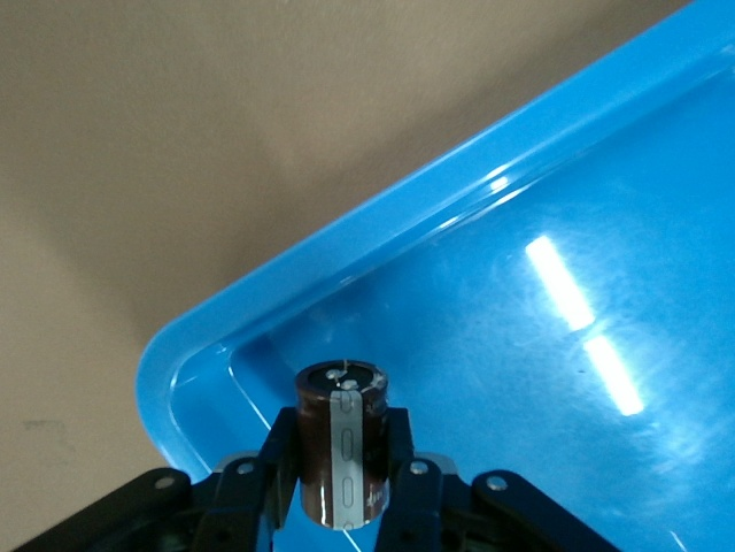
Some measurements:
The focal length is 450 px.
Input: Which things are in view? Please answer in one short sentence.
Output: A blue tray, a brown cylindrical component, a black gripper and a tan surface are in view.
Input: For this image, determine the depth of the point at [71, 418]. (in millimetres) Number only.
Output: 199
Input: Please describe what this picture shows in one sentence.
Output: A black robotic gripper holds a brown cylindrical component with a pale stripe above the corner of a glossy blue tray, which rests on a tan surface.
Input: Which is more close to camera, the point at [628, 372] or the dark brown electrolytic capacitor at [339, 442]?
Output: dark brown electrolytic capacitor at [339, 442]
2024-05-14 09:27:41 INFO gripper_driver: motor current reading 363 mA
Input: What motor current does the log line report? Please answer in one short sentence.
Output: The log line reports a motor current of 363 mA.
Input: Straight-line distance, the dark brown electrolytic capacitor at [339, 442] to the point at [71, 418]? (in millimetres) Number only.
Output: 144
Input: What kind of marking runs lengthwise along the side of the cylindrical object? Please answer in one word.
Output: Stripe
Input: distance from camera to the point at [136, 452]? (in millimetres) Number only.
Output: 201
